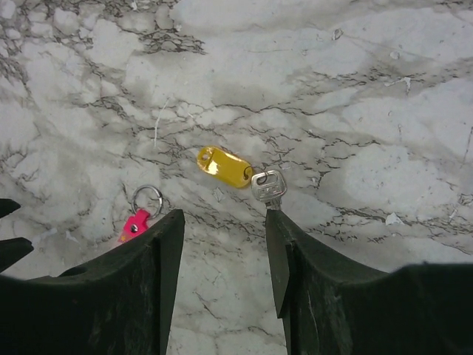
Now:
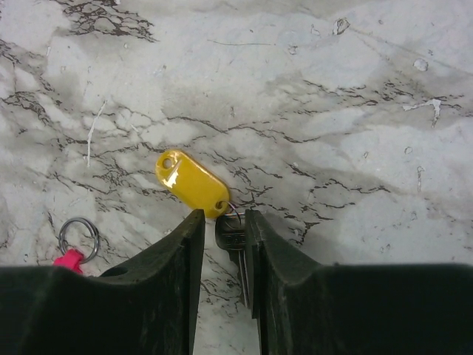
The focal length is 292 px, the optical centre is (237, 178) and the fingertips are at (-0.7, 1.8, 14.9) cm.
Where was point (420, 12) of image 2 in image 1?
[391, 21]
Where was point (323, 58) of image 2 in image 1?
[326, 56]
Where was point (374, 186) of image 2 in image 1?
[368, 141]
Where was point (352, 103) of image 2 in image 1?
[348, 85]
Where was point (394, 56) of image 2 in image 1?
[375, 51]
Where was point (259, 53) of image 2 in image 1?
[281, 56]
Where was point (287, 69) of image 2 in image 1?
[301, 65]
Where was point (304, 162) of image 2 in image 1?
[316, 128]
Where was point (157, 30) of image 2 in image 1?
[207, 46]
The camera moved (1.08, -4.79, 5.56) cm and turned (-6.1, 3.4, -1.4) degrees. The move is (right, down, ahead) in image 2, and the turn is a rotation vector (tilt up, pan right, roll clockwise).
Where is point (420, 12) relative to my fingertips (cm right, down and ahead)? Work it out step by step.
Same point in image 1: (391, 21)
Lens distortion: small
Corrected for the turn = (391, 21) rotated by (6.1, -3.4, 1.4) degrees = (383, -12)
Disparity in x = 383 - 420 = -37 px
Pixels from centre = 383 - 237 = 146 px
Depth = (focal length * move right - pixels from centre * move ahead) / disparity = (292 * 1.08 - 146 * 5.56) / (-37) = (315.36 - 811.76) / (-37) = -496.4 / (-37) = 13.4 cm
Right of the camera = (x - centre x) * depth / focal length = (420 - 237) * 13.4 / 292 = 8.4 cm
Down from the camera = (y - centre y) * depth / focal length = (12 - 178) * 13.4 / 292 = -7.6 cm
From the fingertips = (right, down, depth) - fingertips = (8.4, -7.6, 13.4) - (-0.7, 1.8, 14.9) = (9.1, -9.4, -1.5) cm
Between the fingers? no
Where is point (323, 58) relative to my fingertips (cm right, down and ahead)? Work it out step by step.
Same point in image 1: (326, 56)
Lens distortion: small
Corrected for the turn = (326, 56) rotated by (6.1, -3.4, 1.4) degrees = (315, 22)
Disparity in y = 22 - 58 = -36 px
Pixels from centre = 22 - 178 = -156 px
Depth = (focal length * move down - pixels from centre * move ahead) / disparity = (292 * (-4.79) - (-156) * 5.56) / (-36) = (-1398.68 - (-867.36)) / (-36) = -531.32 / (-36) = 14.8 cm
Right of the camera = (x - centre x) * depth / focal length = (323 - 237) * 14.8 / 292 = 4.4 cm
Down from the camera = (y - centre y) * depth / focal length = (58 - 178) * 14.8 / 292 = -6.1 cm
From the fingertips = (right, down, depth) - fingertips = (4.4, -6.1, 14.8) - (-0.7, 1.8, 14.9) = (5.1, -7.9, -0.1) cm
Between the fingers? no
